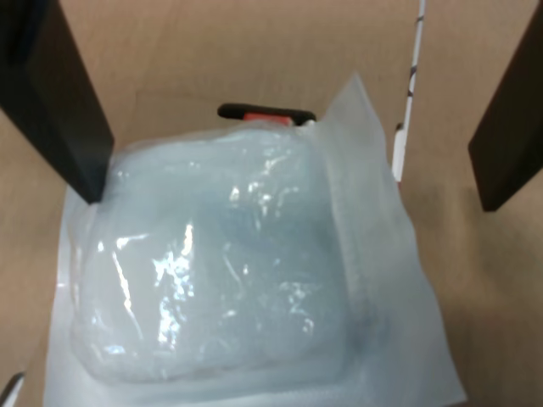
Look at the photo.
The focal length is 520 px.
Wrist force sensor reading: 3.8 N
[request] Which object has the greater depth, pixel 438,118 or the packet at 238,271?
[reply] pixel 438,118
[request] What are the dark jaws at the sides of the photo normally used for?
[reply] They are normally used to grasp and hold objects.
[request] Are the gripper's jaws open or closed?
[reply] The gripper's jaws are open, with a wide gap between them.
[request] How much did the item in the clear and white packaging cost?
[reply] Can't tell from the photo.
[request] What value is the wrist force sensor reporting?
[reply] The wrist force sensor is reporting 3.8 N.
